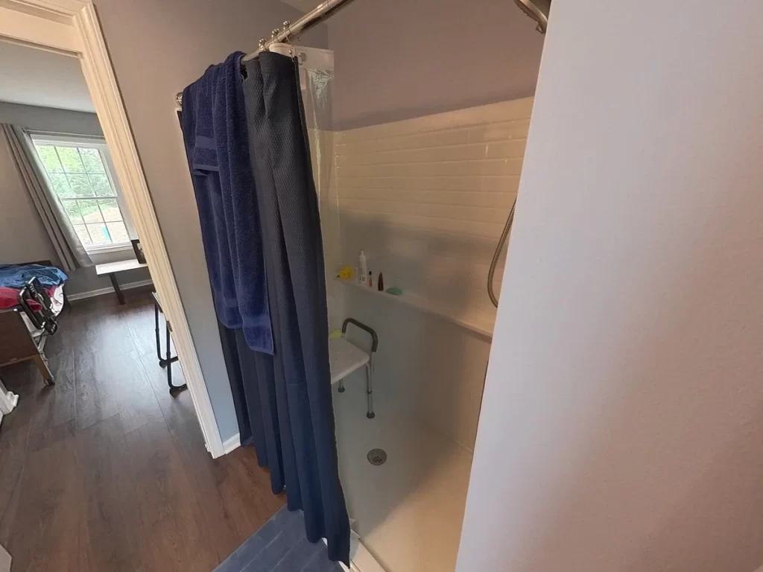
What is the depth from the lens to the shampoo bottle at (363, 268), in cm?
179.3
